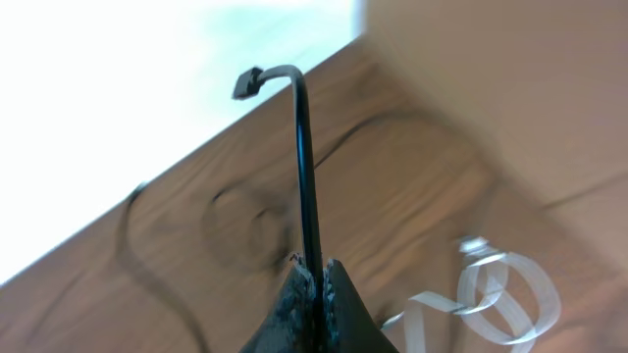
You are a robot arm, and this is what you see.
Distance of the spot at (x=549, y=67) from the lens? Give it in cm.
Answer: Estimated at 31.0 cm.
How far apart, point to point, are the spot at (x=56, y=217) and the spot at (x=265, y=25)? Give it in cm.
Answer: approx 41.3 cm
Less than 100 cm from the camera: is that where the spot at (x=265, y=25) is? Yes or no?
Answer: Yes
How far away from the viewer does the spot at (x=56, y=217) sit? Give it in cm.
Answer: Somewhere near 46.4 cm.
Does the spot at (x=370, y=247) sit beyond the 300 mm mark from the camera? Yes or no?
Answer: Yes
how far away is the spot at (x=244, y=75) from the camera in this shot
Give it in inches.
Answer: 19.0 in from the camera.
